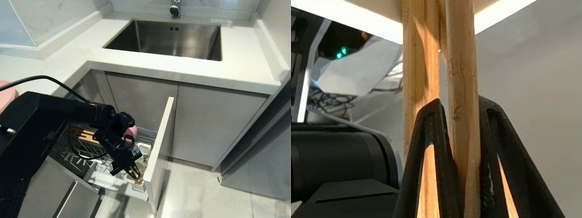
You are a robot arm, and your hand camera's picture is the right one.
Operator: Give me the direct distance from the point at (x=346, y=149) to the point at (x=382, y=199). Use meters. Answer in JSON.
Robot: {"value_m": 0.093}
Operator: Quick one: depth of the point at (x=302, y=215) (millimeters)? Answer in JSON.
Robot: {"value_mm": 381}
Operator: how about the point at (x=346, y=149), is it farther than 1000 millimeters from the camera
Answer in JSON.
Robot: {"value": false}
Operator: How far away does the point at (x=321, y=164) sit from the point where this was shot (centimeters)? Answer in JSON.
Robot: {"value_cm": 46.0}
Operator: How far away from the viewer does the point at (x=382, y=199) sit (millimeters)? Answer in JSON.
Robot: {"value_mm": 437}
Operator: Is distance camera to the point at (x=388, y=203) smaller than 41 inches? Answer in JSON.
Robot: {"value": true}
